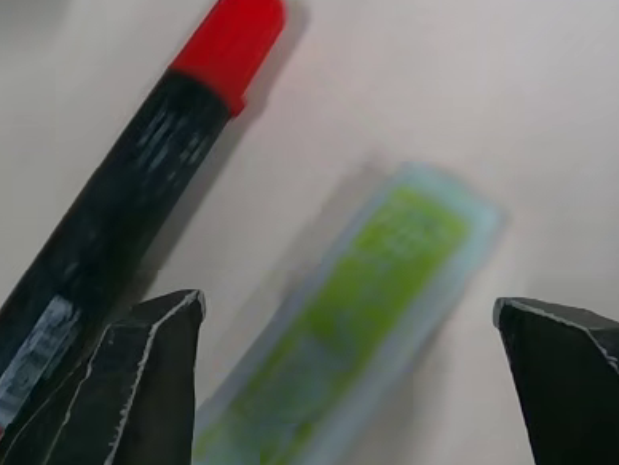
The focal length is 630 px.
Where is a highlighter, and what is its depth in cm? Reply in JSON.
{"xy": [120, 213], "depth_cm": 13.2}
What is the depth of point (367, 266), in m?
0.129
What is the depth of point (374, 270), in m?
0.128
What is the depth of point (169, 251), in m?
0.143
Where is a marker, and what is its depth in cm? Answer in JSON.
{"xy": [102, 246], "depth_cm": 13.1}
